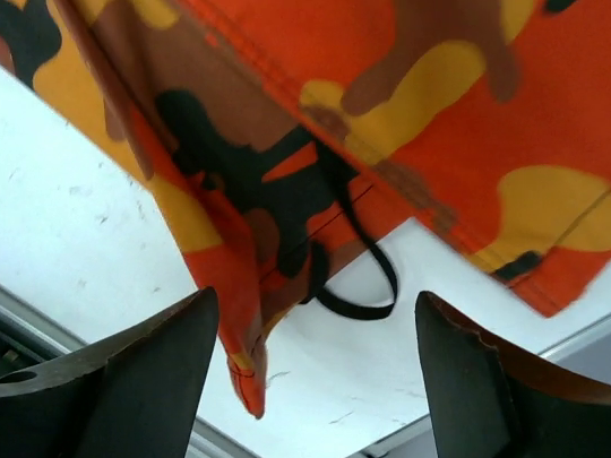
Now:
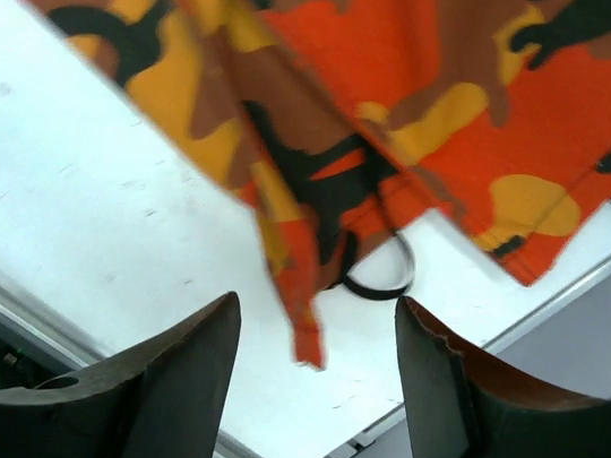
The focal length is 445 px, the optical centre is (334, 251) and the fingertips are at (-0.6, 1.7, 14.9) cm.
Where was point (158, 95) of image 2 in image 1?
[66, 92]
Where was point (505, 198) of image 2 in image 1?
[516, 199]
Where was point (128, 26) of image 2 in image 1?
[19, 12]
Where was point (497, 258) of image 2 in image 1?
[503, 281]
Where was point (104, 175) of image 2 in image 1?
[51, 180]
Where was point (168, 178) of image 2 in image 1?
[112, 181]
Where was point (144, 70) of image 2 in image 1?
[45, 63]
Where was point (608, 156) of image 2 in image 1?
out of view
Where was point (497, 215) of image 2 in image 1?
[504, 223]
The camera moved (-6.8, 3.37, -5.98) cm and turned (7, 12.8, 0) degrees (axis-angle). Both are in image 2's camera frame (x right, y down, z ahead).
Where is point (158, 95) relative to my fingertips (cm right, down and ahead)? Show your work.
In image 1: (66, 92)
Lens distortion: small
Corrected for the turn = (66, 92) rotated by (-7, -12.8, 0) degrees = (-78, 128)
Parallax in x = -78 - 158 = -236 px
Pixels from centre = -78 - 334 = -412 px
Depth = (focal length · move right - pixels from centre · move ahead) / parallax = (445 · (-6.8) - (-412) · (-5.98)) / (-236) = (-3026 - 2463.76) / (-236) = -5489.76 / (-236) = 23.3 cm
Right of the camera = (x - centre x) · depth / focal length = (158 - 334) · 23.3 / 445 = -9.2 cm
Down from the camera = (y - centre y) · depth / focal length = (95 - 251) · 23.3 / 445 = -8.2 cm
From the fingertips = (right, down, depth) - fingertips = (-9.2, -8.2, 23.3) - (-0.6, 1.7, 14.9) = (-8.6, -9.9, 8.4) cm
Between the fingers? no
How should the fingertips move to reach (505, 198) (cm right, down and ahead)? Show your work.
In image 1: (516, 199)
Lens distortion: small
Corrected for the turn = (516, 199) rotated by (-7, -12.8, 0) degrees = (407, 255)
Parallax in x = 407 - 505 = -98 px
Pixels from centre = 407 - 334 = 73 px
Depth = (focal length · move right - pixels from centre · move ahead) / parallax = (445 · (-6.8) - 73 · (-5.98)) / (-98) = (-3026 - (-436.54)) / (-98) = -2589.46 / (-98) = 26.4 cm
Right of the camera = (x - centre x) · depth / focal length = (505 - 334) · 26.4 / 445 = 10.1 cm
Down from the camera = (y - centre y) · depth / focal length = (198 - 251) · 26.4 / 445 = -3.1 cm
From the fingertips = (right, down, depth) - fingertips = (10.1, -3.1, 26.4) - (-0.6, 1.7, 14.9) = (10.7, -4.8, 11.5) cm
Between the fingers? no
